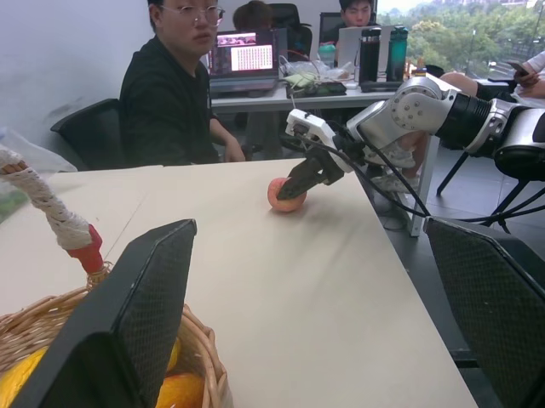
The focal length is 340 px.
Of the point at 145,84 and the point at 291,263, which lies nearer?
the point at 291,263

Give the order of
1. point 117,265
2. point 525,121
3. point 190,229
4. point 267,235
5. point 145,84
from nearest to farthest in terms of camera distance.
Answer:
point 117,265, point 190,229, point 525,121, point 267,235, point 145,84

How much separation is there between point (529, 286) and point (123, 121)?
3.268ft

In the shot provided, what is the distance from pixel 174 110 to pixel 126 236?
0.487 m

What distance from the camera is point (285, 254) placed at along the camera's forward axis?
45.8cm

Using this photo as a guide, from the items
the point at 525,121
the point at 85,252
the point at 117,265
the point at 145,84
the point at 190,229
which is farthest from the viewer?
the point at 145,84

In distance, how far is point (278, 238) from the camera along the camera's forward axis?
1.619ft

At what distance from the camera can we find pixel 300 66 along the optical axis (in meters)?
1.212

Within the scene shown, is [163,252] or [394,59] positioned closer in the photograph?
[163,252]

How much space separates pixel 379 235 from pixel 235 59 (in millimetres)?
994

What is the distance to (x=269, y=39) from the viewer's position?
1176 millimetres

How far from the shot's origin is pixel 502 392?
0.070 m

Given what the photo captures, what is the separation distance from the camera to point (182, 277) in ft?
0.296

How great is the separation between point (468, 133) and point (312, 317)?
0.884 feet

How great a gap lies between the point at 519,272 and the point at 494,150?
37.1cm

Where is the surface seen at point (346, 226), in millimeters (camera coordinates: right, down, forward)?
(114, 31, 512)

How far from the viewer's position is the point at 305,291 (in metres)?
0.396

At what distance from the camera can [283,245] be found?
478mm

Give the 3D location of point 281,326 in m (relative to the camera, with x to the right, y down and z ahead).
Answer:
(0.011, 0.127, 0.353)

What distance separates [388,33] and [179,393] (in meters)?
1.166

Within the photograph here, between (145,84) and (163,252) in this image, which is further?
(145,84)

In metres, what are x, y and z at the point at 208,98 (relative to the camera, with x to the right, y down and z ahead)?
(-0.190, -0.326, 1.016)

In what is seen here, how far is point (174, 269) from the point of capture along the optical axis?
3.27 inches
